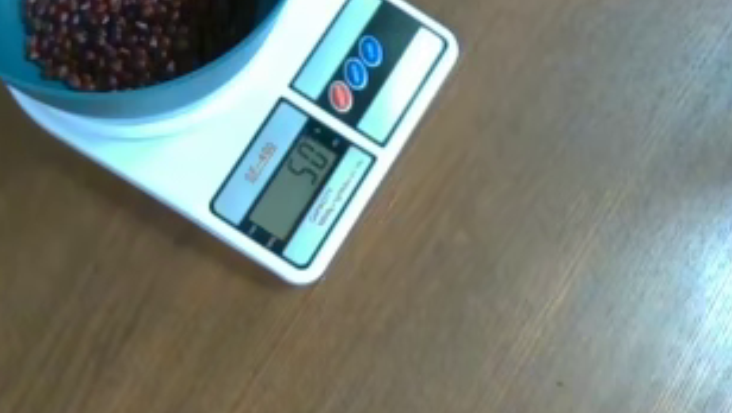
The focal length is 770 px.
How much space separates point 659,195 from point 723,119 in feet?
0.18

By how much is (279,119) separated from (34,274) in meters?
0.14

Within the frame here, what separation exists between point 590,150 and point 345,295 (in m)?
0.15

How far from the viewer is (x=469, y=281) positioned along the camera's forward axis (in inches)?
15.36

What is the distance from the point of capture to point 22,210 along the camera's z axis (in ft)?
1.22

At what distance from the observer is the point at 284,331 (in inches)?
14.61

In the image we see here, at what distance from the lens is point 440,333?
0.38 m

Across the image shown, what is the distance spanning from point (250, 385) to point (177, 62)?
0.16 m

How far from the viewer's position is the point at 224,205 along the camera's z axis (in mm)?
365

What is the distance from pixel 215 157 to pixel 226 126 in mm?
17

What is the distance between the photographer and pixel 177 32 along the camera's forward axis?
14.24 inches

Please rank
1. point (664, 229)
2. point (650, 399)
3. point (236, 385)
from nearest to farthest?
1. point (236, 385)
2. point (650, 399)
3. point (664, 229)

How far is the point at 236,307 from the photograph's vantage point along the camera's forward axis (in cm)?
37.2

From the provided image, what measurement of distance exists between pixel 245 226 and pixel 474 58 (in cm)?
15.5

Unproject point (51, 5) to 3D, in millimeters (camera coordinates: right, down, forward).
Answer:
(-150, -96, 358)

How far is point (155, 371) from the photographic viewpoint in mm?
357

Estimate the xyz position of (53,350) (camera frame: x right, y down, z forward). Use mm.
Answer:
(-151, 69, 354)

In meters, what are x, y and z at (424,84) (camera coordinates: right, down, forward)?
(0.027, -0.061, 0.402)

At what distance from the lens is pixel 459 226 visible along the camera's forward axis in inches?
15.67

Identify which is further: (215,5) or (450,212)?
(450,212)

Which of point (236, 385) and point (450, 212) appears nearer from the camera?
point (236, 385)

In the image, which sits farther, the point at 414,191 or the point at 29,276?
the point at 414,191

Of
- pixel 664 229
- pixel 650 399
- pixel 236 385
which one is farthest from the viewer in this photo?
pixel 664 229
